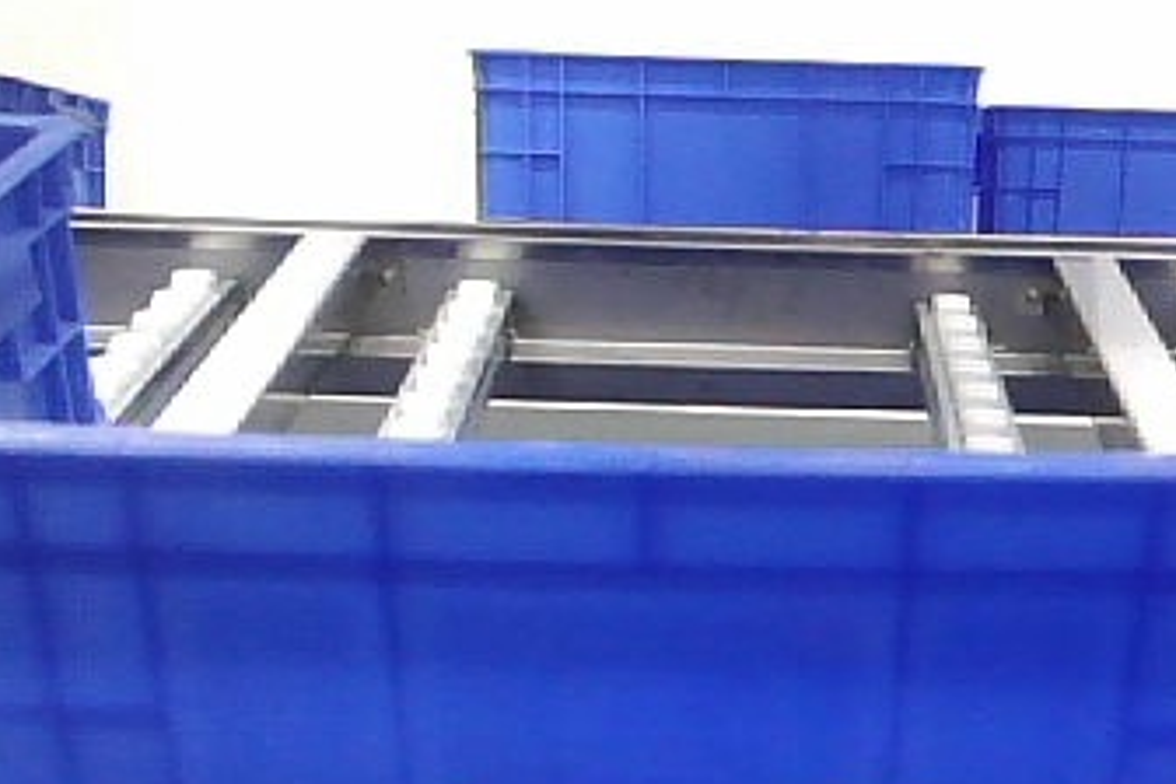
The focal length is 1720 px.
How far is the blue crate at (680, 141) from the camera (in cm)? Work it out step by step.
Physical span ≈ 41.9 cm
Edges: (482, 135), (971, 151)
Span in the image = sqrt((971 - 482)^2 + (151 - 135)^2) = 489 px
Distance = focal length * physical span / span in the image = 1720 * 41.9 / 489 = 147.4 cm
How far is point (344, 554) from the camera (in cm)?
45.6
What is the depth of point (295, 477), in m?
0.447
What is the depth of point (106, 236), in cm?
110.0
